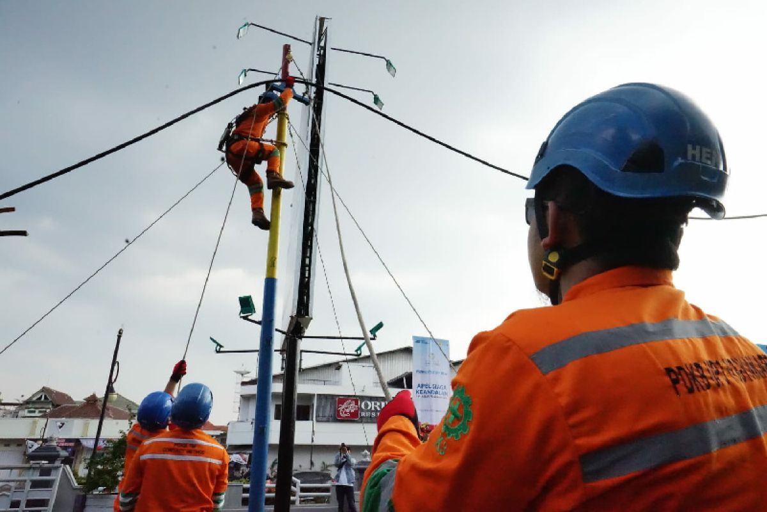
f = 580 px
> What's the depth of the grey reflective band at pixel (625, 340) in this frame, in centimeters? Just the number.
89.7
